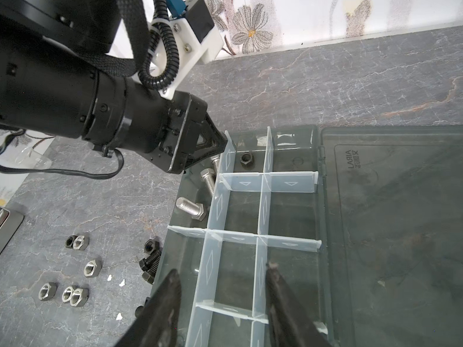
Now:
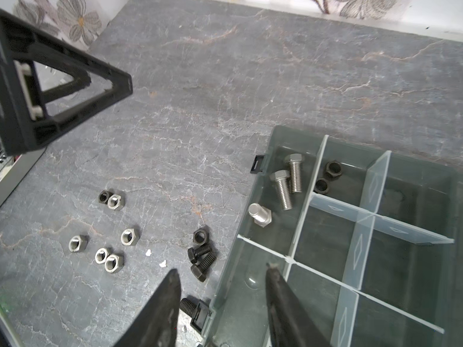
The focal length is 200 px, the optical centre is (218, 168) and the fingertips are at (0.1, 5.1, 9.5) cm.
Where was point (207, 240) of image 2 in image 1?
[156, 247]
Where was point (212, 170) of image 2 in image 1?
[159, 190]
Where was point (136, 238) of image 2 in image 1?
[98, 267]
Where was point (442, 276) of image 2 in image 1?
[321, 204]
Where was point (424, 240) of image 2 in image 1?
[311, 184]
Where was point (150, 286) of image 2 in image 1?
[112, 307]
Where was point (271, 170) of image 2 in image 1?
[199, 172]
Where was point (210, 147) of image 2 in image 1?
[156, 172]
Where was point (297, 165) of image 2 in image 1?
[217, 162]
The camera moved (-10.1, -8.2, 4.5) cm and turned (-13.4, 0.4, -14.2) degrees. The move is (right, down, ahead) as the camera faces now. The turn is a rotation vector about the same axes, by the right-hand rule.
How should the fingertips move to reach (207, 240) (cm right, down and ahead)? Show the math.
Same point in image 1: (156, 247)
Lens distortion: small
With the camera's turn undone = (156, 247) rotated by (13.4, -0.4, 14.2) degrees = (147, 181)
Shift in x = 147 - 207 = -60 px
Pixels from centre = 147 - 218 = -71 px
Depth = (focal length × move right - pixels from centre × move ahead) / shift = (200 × (-10.1) - (-71) × 4.5) / (-60) = (-2020 - (-319.5)) / (-60) = -1700.5 / (-60) = 28.3 cm
Right of the camera ≈ -1.6 cm
Down from the camera ≈ 9.5 cm
Offset = (right, down, depth) - fingertips = (-1.6, 9.5, 28.3) - (0.1, 5.1, 9.5) = (-1.7, 4.4, 18.8) cm
Would closing now pinch that exact spot? no
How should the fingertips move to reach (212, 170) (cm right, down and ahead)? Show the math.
Same point in image 1: (159, 190)
Lens distortion: small
With the camera's turn undone = (159, 190) rotated by (13.4, -0.4, 14.2) degrees = (159, 128)
Shift in x = 159 - 212 = -53 px
Pixels from centre = 159 - 218 = -59 px
Depth = (focal length × move right - pixels from centre × move ahead) / shift = (200 × (-10.1) - (-59) × 4.5) / (-53) = (-2020 - (-265.5)) / (-53) = -1754.5 / (-53) = 33.1 cm
Right of the camera = (x - centre x) × depth / focal length = (212 - 218) × 33.1 / 200 = -1.0 cm
Down from the camera = (y - centre y) × depth / focal length = (170 - 168) × 33.1 / 200 = 0.3 cm
Offset = (right, down, depth) - fingertips = (-1.0, 0.3, 33.1) - (0.1, 5.1, 9.5) = (-1.1, -4.8, 23.6) cm
Would closing now pinch that exact spot? no
